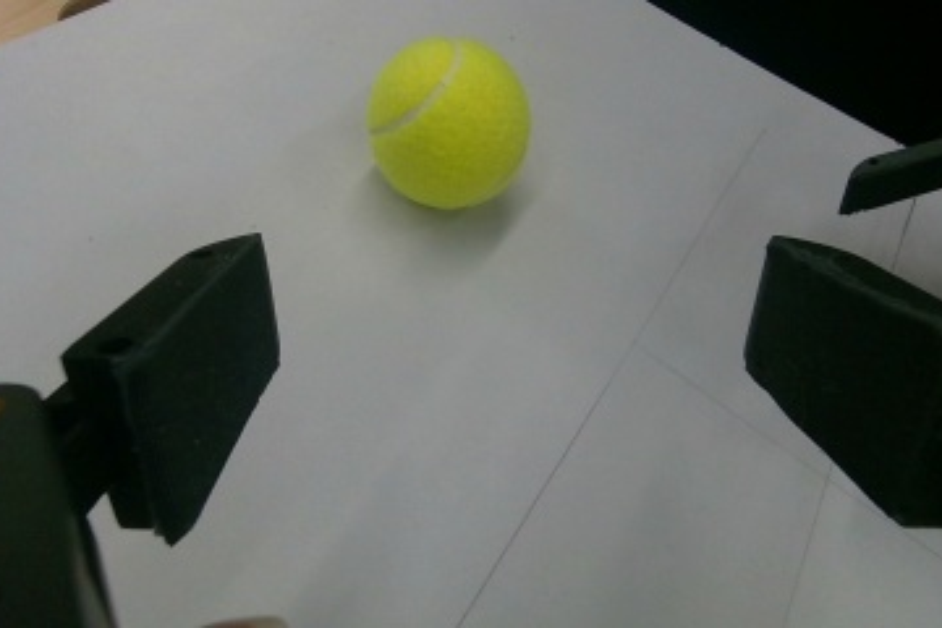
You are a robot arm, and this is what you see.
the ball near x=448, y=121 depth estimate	20.2cm
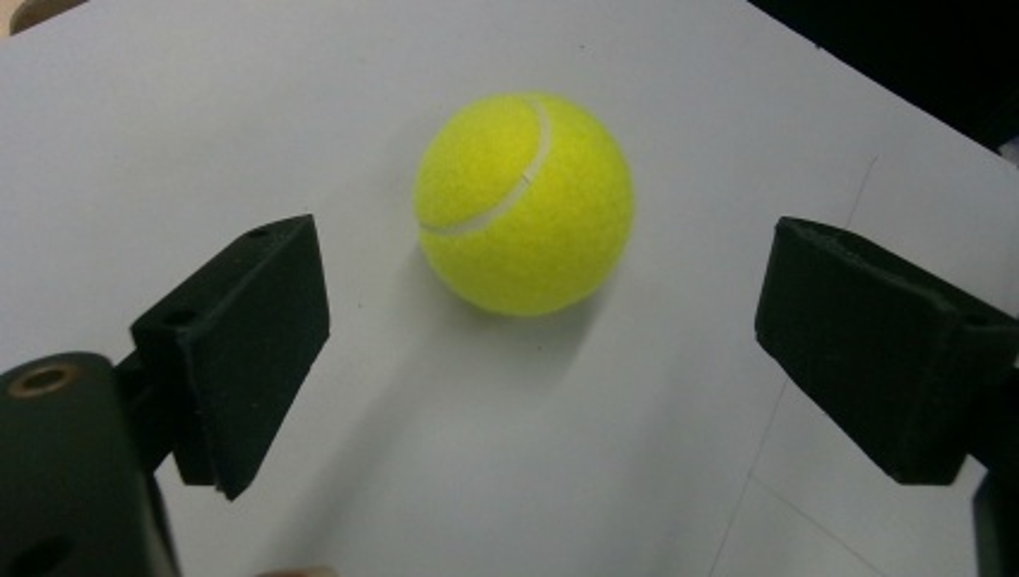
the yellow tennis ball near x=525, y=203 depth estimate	13.1cm
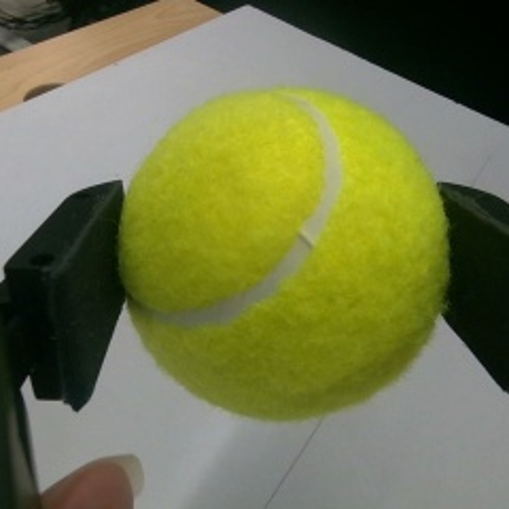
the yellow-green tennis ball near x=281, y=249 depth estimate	7.9cm
